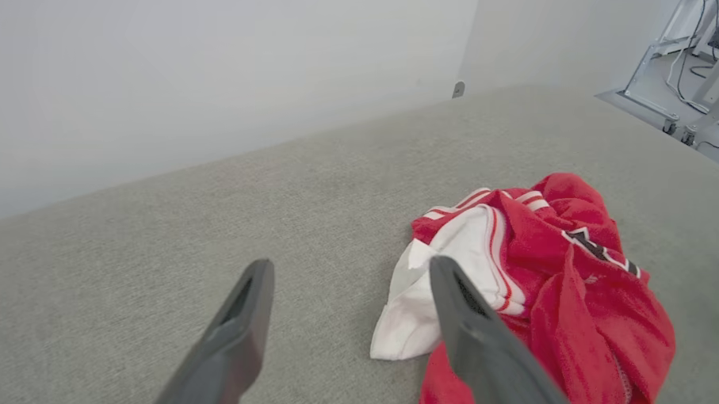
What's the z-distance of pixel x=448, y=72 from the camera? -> 80 centimetres
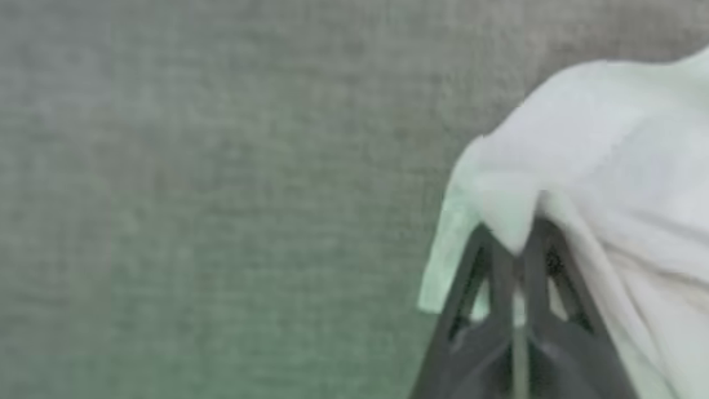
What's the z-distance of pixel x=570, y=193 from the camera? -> 10 centimetres
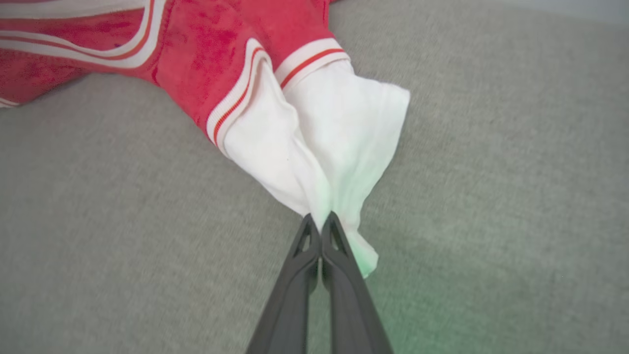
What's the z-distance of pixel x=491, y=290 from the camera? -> 12 centimetres
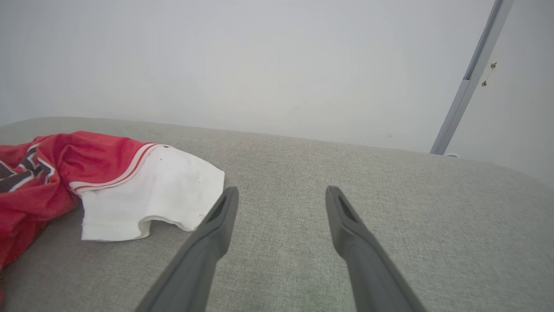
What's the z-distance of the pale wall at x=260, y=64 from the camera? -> 48 centimetres
